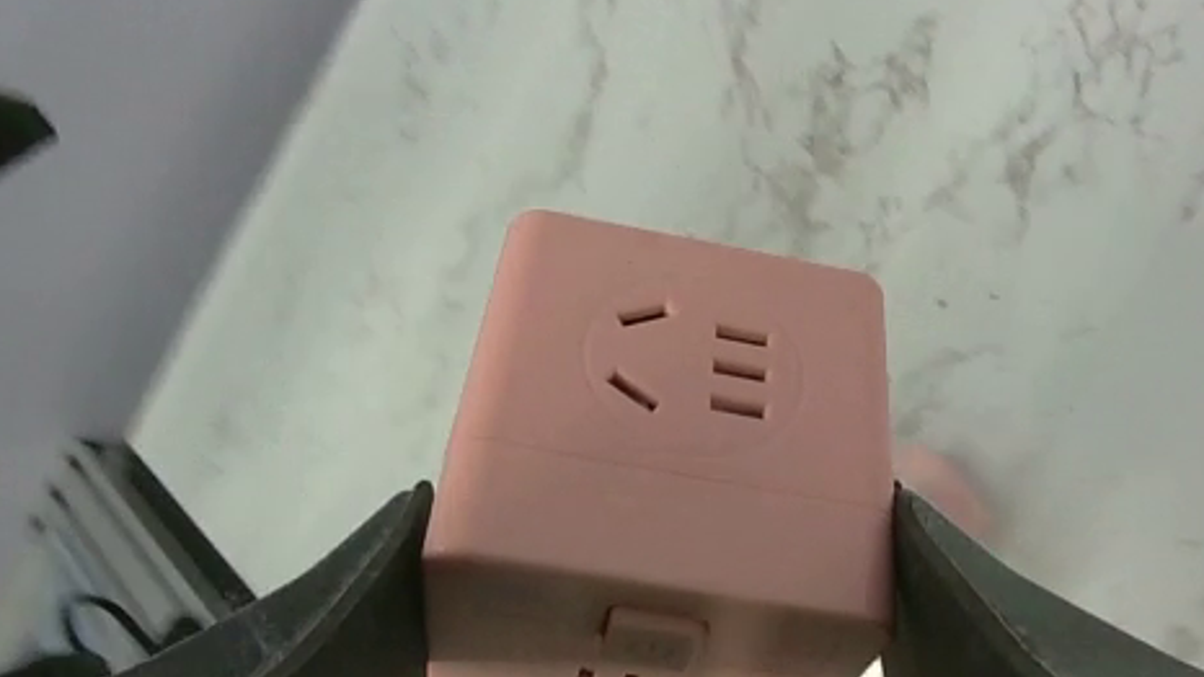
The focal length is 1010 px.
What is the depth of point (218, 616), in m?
0.664
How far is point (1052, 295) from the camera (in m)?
0.433
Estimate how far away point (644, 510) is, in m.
0.126
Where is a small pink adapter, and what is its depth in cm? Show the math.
Pixel: (660, 538)
Endpoints: (449, 454), (890, 538)
Apparent size = √((890 − 449)² + (538 − 454)²) = 449 px
Actual size ≈ 5.8 cm
Depth = focal length × actual size / apparent size = 1010 × 5.8 / 449 = 13.0 cm
